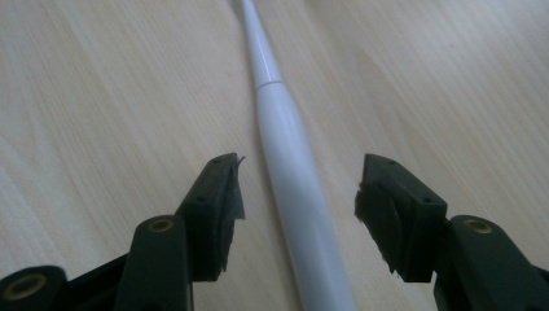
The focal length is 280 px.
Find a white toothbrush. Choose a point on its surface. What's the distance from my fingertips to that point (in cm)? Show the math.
Where the fingertips would meet: pixel (296, 171), depth ≈ 11.2 cm
White toothbrush: pixel (289, 169), depth ≈ 13.8 cm
Ahead = object depth - fingertip depth = 13.8 - 11.2 = 2.6 cm
Right of the fingertips ≈ -0.1 cm
Down from the fingertips ≈ 0.0 cm
Straight-line distance = √(ahead² + right² + down²) = √(2.6² + (-0.1)² + 0.0²) = 2.6 cm
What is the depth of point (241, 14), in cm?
17.7
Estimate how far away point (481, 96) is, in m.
0.20
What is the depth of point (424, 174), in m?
0.18
